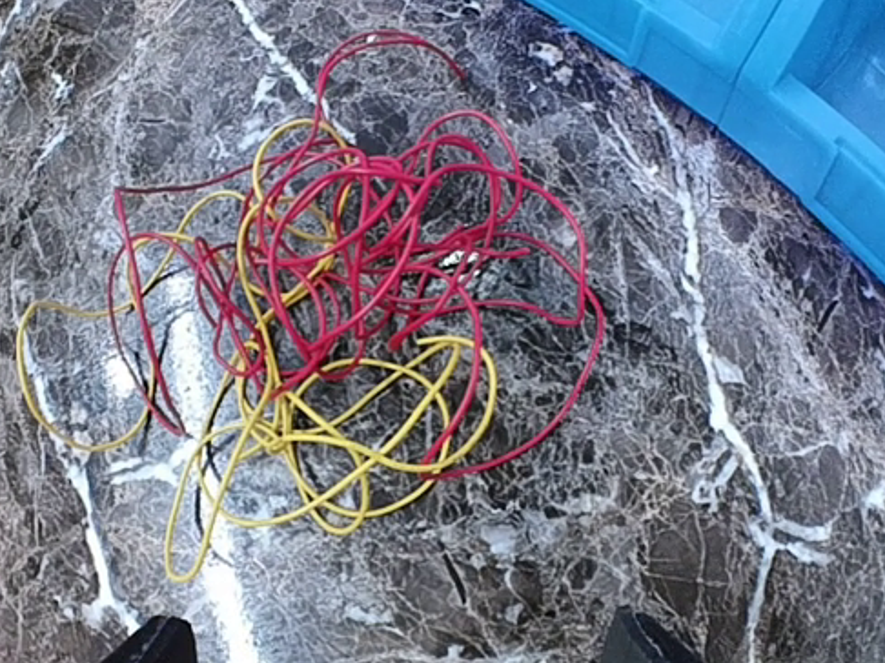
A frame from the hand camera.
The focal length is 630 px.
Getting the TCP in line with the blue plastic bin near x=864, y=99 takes 8.4 in to the right and 3.6 in up.
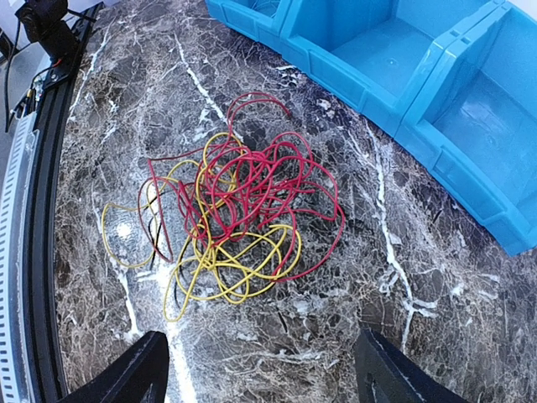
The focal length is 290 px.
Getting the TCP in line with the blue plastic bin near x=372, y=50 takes 5.5 in to the right and 5.0 in up.
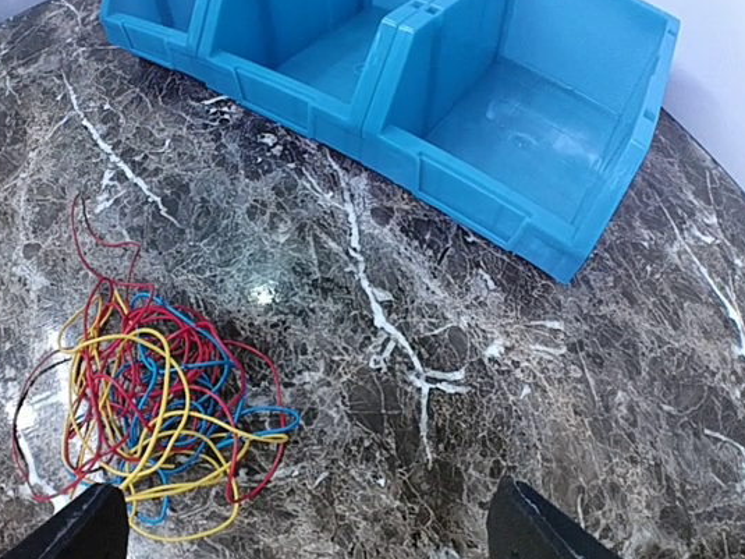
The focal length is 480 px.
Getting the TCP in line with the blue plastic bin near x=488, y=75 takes 6.4 in to the right and 3.2 in up.
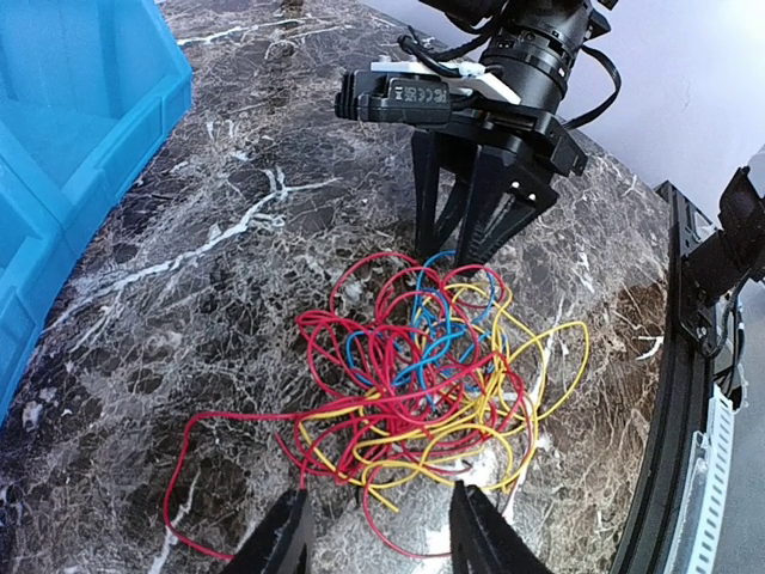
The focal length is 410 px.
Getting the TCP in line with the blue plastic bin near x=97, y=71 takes 8.3 in to the left and 5.6 in up.
